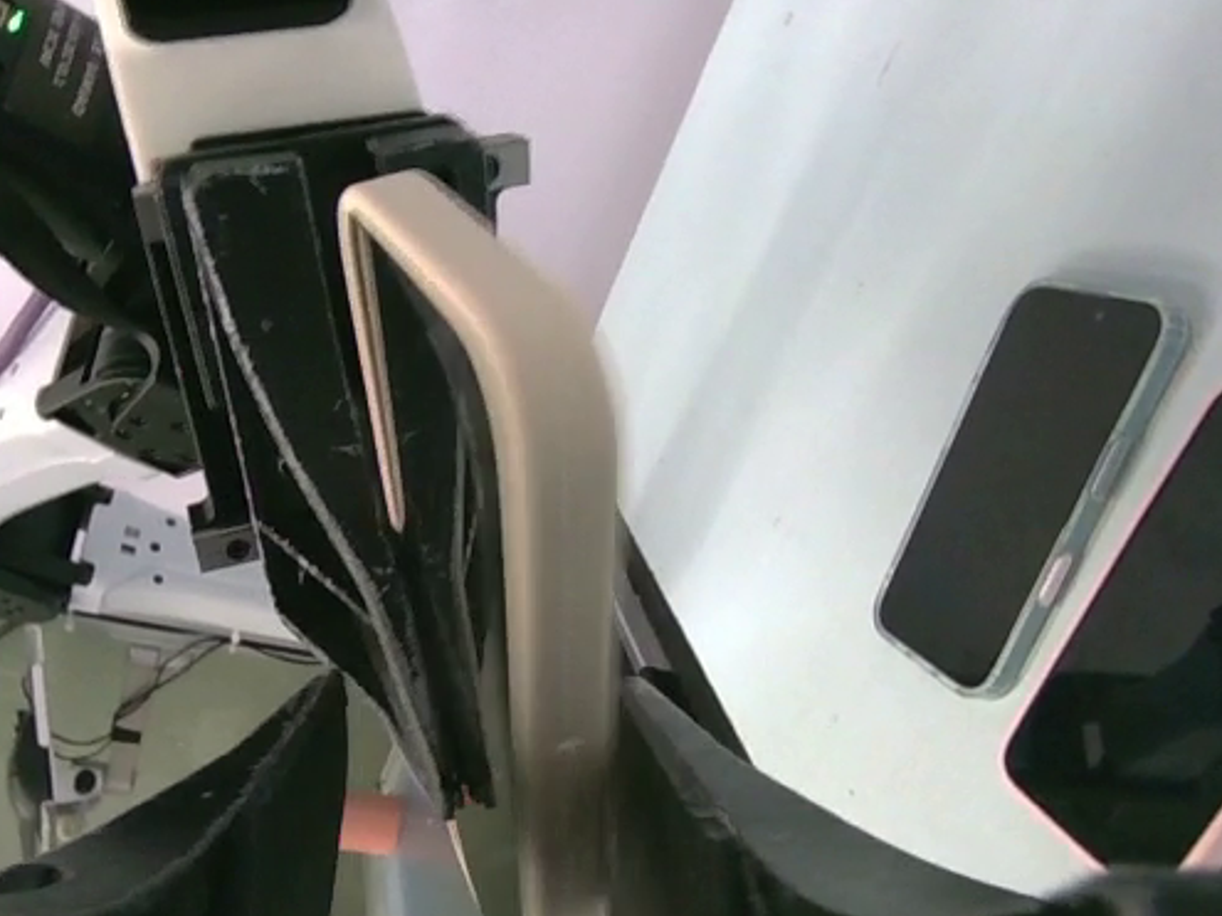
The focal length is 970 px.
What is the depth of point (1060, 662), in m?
0.32
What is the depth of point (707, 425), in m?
0.60
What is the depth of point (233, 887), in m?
0.08
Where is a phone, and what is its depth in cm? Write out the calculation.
Position in the image: (1077, 371)
Endpoints: (929, 667), (1113, 298)
Size in pixels = sqrt((1113 - 929)^2 + (667 - 298)^2) = 412 px
Real size: about 14.6 cm
Distance from the camera = focal length * real size / size in pixels = 970 * 14.6 / 412 = 34.4 cm
